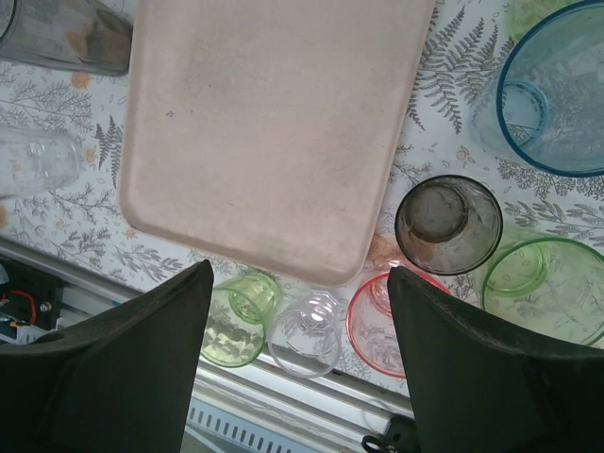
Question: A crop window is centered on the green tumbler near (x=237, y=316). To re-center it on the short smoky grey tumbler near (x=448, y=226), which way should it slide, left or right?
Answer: Right.

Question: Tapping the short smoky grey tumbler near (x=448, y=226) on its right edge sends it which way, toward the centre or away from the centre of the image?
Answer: Toward the centre.

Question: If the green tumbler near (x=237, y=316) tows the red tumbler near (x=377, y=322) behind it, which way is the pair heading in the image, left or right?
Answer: Left.

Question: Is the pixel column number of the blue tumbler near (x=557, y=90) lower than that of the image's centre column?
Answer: No.

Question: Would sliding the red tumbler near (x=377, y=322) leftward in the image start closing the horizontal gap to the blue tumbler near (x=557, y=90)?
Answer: No.

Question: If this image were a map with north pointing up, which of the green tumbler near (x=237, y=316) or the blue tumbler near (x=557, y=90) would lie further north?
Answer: The blue tumbler.

